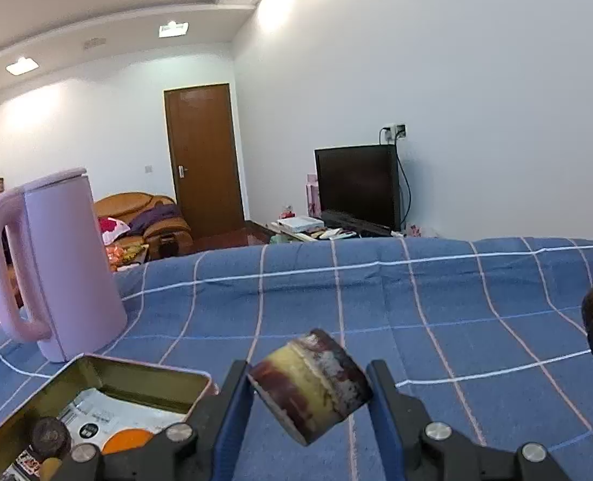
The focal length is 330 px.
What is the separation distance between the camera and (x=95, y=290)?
341 mm

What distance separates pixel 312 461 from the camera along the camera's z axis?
0.173 metres

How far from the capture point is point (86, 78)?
327.3 cm

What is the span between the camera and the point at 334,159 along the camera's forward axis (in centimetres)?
198.8

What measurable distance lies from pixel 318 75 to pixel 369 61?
0.611 metres

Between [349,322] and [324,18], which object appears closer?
[349,322]

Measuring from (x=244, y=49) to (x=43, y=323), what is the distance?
415.0 centimetres

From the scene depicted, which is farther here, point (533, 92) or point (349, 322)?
point (533, 92)

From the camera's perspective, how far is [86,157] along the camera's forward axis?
346.2 cm

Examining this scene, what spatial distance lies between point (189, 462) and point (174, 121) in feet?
14.619

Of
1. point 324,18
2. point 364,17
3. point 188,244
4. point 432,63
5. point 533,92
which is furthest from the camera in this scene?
point 188,244

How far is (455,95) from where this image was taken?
1.236 m

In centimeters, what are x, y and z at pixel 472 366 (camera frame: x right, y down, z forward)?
(15.2, 10.4, 24.0)

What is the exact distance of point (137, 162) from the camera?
3773mm

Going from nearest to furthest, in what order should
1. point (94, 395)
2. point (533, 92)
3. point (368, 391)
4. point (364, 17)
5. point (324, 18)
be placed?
point (368, 391) < point (94, 395) < point (533, 92) < point (364, 17) < point (324, 18)

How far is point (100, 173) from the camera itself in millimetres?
3576

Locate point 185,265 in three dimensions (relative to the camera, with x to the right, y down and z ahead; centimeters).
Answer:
(-14.9, 3.2, 42.8)

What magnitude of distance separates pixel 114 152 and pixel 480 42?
398.4 centimetres

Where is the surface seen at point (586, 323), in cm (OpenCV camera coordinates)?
(12.2, 3.0, 9.6)

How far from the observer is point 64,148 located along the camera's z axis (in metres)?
3.302

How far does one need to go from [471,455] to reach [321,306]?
305mm

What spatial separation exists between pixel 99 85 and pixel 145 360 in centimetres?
445.7

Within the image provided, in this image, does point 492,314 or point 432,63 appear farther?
point 432,63
